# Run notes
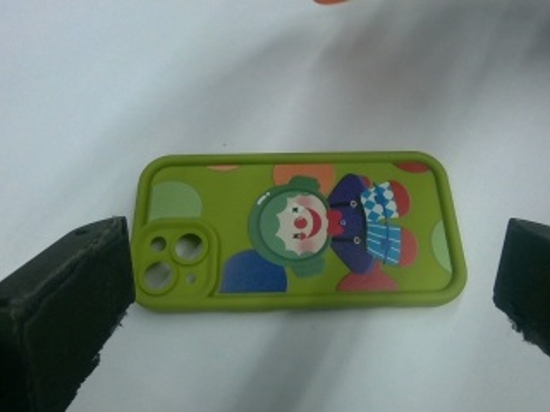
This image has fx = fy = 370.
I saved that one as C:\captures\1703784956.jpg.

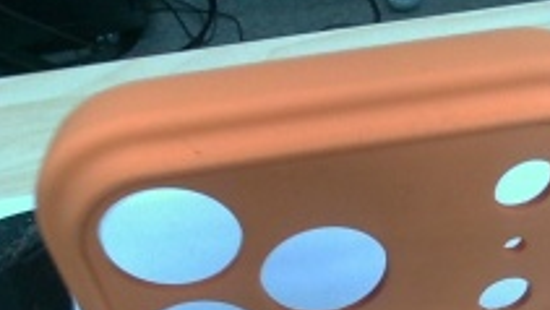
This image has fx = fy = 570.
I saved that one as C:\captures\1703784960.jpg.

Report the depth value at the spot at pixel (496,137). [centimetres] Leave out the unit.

6.6

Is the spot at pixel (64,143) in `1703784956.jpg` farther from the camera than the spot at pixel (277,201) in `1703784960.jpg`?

Yes.

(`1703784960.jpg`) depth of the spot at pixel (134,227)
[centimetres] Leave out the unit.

23.6

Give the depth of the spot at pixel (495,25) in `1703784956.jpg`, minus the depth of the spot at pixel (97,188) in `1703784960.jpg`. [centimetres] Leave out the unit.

16.8

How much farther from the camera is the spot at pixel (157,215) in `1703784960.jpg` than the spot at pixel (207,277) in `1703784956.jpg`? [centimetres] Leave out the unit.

7.4

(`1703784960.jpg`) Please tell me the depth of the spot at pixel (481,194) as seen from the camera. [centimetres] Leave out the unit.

7.1

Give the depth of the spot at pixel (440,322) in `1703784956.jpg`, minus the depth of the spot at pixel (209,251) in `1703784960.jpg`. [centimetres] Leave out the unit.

-5.7

